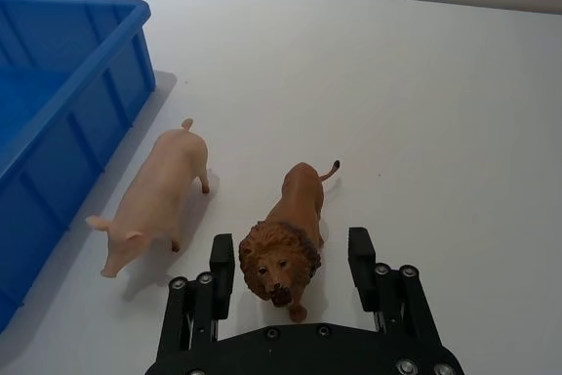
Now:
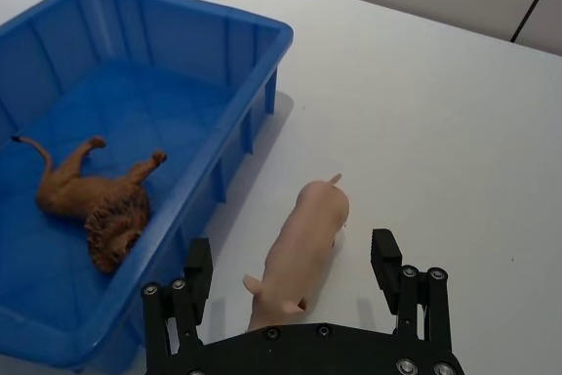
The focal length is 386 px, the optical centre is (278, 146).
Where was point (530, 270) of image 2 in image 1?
[396, 179]
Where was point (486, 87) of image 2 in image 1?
[362, 37]
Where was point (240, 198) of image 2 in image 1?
[120, 168]
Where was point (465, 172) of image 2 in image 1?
[339, 109]
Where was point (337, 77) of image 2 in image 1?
[220, 51]
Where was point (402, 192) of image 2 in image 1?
[278, 136]
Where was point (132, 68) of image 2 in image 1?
[15, 74]
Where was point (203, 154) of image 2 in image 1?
[41, 114]
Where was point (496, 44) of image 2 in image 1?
[374, 0]
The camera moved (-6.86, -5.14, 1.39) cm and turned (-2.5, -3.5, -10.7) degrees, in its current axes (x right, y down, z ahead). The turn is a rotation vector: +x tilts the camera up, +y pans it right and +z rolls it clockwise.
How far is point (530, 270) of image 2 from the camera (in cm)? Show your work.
Match in image 1: (396, 179)
Lens distortion: small
Corrected for the turn = (396, 179) rotated by (2.5, 3.5, 10.7) degrees = (415, 187)
Shift in x = 415 - 530 = -115 px
Pixels from centre = 415 - 278 = 137 px
Depth = (focal length · move right - pixels from centre · move ahead) / shift = (386 · (-6.86) - 137 · 1.39) / (-115) = (-2647.96 - 190.43) / (-115) = -2838.39 / (-115) = 24.7 cm
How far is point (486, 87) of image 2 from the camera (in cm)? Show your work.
Match in image 1: (362, 37)
Lens distortion: small
Corrected for the turn = (362, 37) rotated by (2.5, 3.5, 10.7) degrees = (409, 37)
Shift in x = 409 - 486 = -77 px
Pixels from centre = 409 - 278 = 131 px
Depth = (focal length · move right - pixels from centre · move ahead) / shift = (386 · (-6.86) - 131 · 1.39) / (-77) = (-2647.96 - 182.09) / (-77) = -2830.05 / (-77) = 36.8 cm
